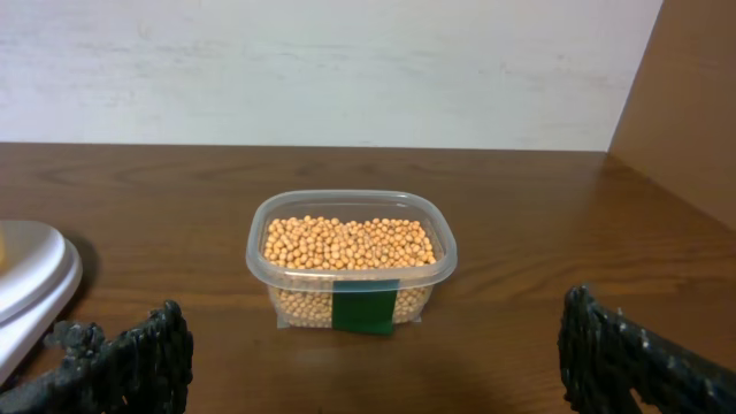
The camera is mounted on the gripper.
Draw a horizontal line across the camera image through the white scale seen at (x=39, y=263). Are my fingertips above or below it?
below

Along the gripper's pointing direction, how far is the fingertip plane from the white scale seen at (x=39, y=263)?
170 mm

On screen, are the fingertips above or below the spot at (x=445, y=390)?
above

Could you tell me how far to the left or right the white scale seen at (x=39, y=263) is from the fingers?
left by 256 mm

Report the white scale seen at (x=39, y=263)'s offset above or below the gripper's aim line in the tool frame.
down by 91 mm

